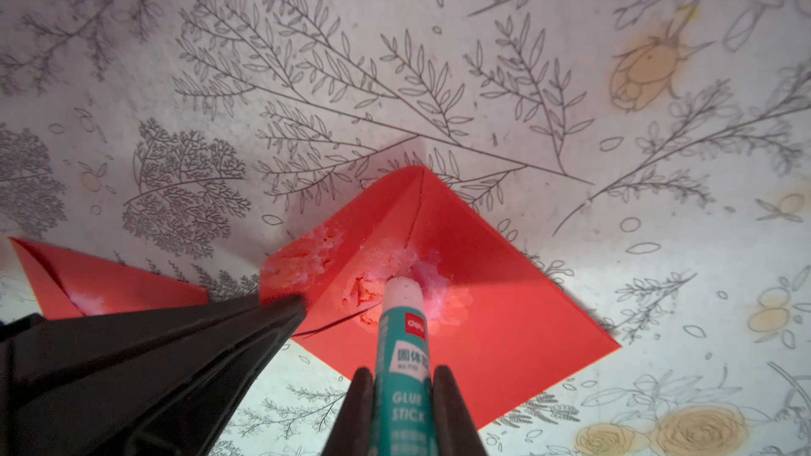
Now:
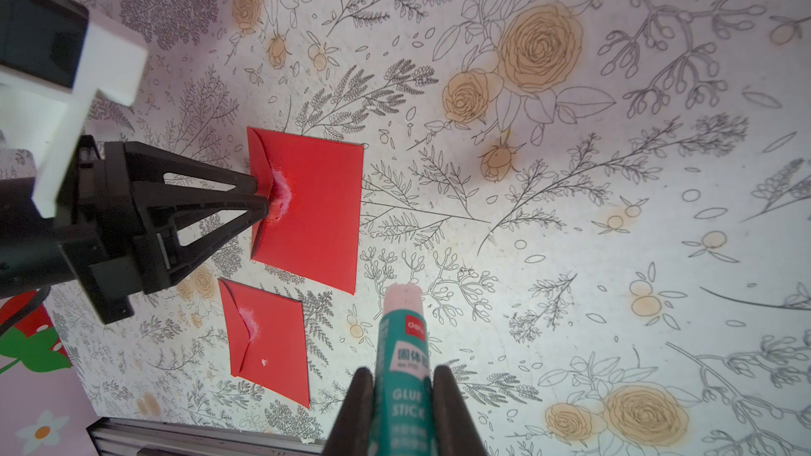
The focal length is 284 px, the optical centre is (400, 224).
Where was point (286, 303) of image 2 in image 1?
[179, 292]
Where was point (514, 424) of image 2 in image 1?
[533, 444]
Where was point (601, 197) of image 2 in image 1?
[790, 162]
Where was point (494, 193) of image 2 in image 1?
[618, 133]
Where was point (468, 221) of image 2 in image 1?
[555, 177]
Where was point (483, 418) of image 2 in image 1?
[492, 439]
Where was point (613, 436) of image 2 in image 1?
[651, 454]
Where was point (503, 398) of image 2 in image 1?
[527, 419]
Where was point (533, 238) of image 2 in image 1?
[654, 217]
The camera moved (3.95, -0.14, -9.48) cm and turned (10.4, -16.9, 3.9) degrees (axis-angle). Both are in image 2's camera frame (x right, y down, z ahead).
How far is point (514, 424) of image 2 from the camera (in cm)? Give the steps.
Match in image 1: (533, 444)
Lens distortion: small, but non-square pixels can throw off triangulation
Estimated depth ≈ 19.8 cm
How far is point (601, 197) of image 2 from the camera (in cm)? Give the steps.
Match in image 1: (790, 162)
Lens distortion: small
With the camera's turn undone = (790, 162) rotated by (-10.4, 16.9, -3.9) degrees = (1165, 141)
Parallax in x = 1165 − 601 = 564 px
Pixels from centre = 1165 − 400 = 765 px
Depth = (focal length × move right − pixels from centre × move ahead) / parallax = (284 × 3.95 − 765 × (-9.48)) / 564 = (1121.8 − (-7252.2)) / 564 = 8374 / 564 = 14.8 cm
